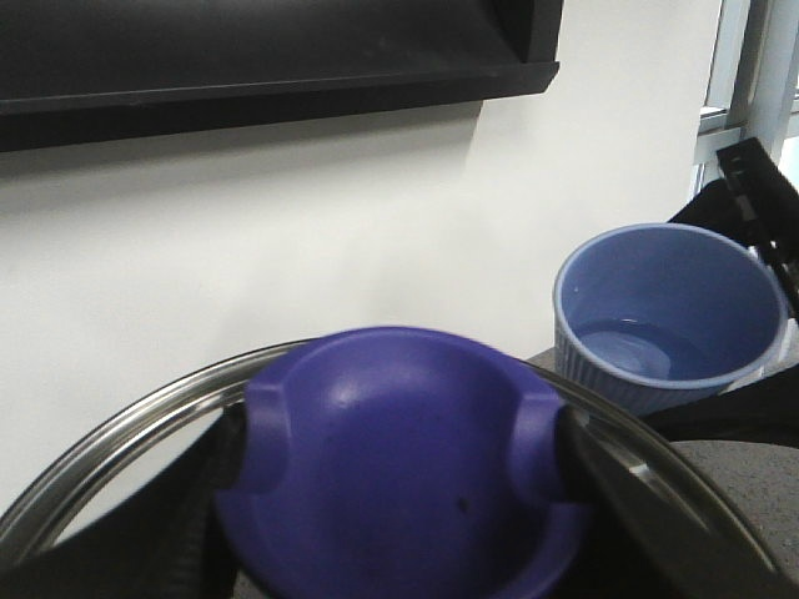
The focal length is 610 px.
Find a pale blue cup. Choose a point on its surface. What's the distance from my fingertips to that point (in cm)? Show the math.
Where the fingertips would meet: pixel (398, 449), depth ≈ 11.6 cm
Pale blue cup: pixel (669, 312), depth ≈ 29.0 cm
Ahead = object depth − fingertip depth = 29.0 − 11.6 = 17.4 cm
Right of the fingertips ≈ 12.6 cm
Down from the fingertips ≈ -1.5 cm
Distance = √(ahead² + right² + down²) = √(17.4² + 12.6² + (-1.5)²) = 21.5 cm
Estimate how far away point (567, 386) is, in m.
0.214
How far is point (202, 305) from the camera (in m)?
0.417
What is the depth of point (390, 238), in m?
0.496
